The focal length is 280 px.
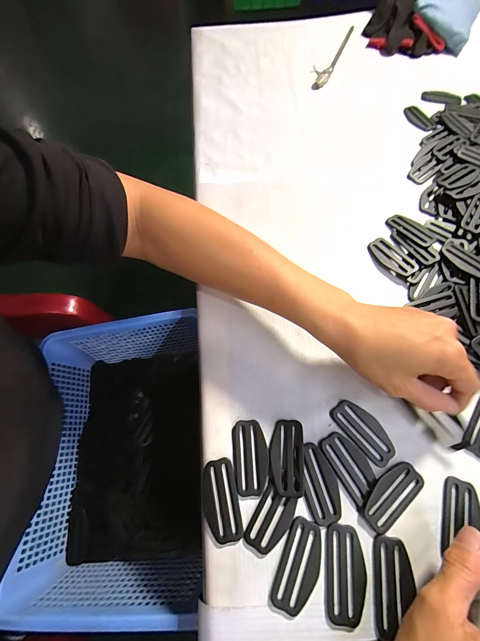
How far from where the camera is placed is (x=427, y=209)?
0.349 m

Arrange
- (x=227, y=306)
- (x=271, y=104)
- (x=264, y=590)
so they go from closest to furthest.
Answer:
(x=264, y=590) < (x=227, y=306) < (x=271, y=104)

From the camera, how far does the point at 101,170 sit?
8.47 inches

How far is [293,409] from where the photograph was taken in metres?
0.255

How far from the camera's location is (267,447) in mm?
245

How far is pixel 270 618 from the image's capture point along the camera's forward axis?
201 millimetres

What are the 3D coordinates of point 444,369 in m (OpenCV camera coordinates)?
(0.142, 0.034, 0.191)

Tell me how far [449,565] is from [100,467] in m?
0.378

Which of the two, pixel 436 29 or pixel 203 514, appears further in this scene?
pixel 436 29

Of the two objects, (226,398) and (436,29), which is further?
(436,29)

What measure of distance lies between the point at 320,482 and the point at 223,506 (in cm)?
8.5

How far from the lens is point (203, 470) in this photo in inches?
9.50

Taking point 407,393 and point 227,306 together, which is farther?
point 227,306

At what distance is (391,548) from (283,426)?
4.67 inches

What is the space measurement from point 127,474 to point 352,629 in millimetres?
284

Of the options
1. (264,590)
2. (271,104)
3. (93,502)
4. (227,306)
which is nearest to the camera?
(264,590)

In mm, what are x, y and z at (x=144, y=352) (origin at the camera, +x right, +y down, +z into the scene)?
(-148, 49, 425)

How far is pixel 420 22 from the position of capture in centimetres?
46.2

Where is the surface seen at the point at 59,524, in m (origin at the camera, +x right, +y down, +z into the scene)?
(-0.221, 0.249, 0.336)

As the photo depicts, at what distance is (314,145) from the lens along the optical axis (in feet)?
1.317

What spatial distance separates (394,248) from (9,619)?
549 millimetres

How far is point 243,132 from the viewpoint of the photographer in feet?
1.388

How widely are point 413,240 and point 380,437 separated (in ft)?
0.746
